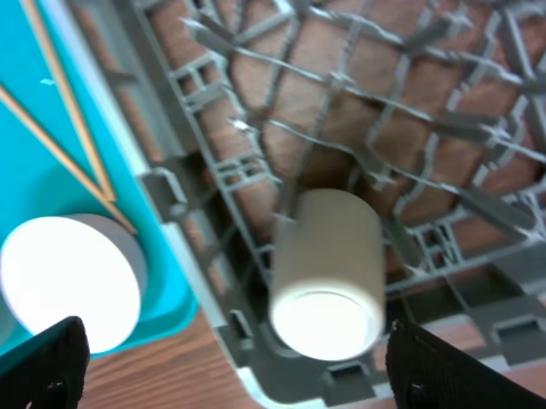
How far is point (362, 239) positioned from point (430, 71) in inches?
4.64

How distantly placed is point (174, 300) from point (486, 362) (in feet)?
0.756

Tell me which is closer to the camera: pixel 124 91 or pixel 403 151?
pixel 124 91

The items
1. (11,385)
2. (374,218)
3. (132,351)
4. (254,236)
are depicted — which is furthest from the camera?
(132,351)

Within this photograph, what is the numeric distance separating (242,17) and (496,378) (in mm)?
243

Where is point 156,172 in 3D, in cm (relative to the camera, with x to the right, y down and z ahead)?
(-6.3, -1.7, 19.4)

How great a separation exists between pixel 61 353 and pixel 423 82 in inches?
9.66

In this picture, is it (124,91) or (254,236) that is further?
(254,236)

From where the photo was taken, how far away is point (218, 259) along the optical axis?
0.231m

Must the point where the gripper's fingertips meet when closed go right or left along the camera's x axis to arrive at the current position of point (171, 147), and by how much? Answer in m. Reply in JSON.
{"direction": "left", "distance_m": 0.051}

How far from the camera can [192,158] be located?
0.251m

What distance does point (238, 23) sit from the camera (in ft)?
0.802

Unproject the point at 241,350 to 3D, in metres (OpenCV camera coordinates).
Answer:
(-0.019, 0.088, 0.220)

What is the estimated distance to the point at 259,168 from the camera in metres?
0.270

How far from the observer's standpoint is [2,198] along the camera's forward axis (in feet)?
1.024

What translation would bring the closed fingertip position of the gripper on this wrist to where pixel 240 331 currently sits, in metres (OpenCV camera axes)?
(-0.011, 0.045, 0.137)

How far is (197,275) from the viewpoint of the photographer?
0.199m

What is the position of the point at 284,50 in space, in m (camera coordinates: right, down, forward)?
(0.008, -0.102, 0.246)

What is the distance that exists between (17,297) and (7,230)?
73 millimetres

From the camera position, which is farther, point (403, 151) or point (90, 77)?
point (403, 151)

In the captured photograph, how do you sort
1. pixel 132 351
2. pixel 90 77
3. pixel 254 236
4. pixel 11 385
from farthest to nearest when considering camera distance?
pixel 132 351 > pixel 254 236 > pixel 90 77 > pixel 11 385

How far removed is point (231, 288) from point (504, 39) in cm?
22.0

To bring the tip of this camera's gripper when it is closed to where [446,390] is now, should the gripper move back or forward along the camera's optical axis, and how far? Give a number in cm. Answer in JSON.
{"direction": "back", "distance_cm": 2.1}

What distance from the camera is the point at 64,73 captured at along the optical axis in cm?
27.4

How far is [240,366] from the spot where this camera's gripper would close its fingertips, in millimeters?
133

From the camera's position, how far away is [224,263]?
0.767 ft

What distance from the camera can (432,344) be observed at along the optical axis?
0.264 ft
